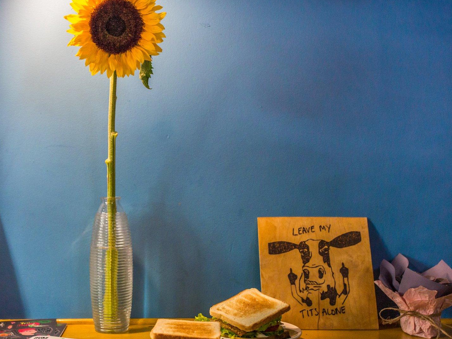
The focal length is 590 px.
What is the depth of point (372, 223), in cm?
105.8
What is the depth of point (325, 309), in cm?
101.0
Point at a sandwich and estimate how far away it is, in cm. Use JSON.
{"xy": [249, 316], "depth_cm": 91.7}
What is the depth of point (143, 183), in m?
1.049
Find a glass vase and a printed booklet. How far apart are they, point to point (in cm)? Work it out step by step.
Glass vase: pixel (111, 267), depth ≈ 95.6 cm
Printed booklet: pixel (20, 331), depth ≈ 96.9 cm
Offset across the image ≈ 18.4 cm
Depth offset = 96.9 - 95.6 = 1.3 cm
Total distance = sqrt(offset across the image^2 + depth offset^2) = sqrt(18.4^2 + 1.3^2) = 18.4 cm
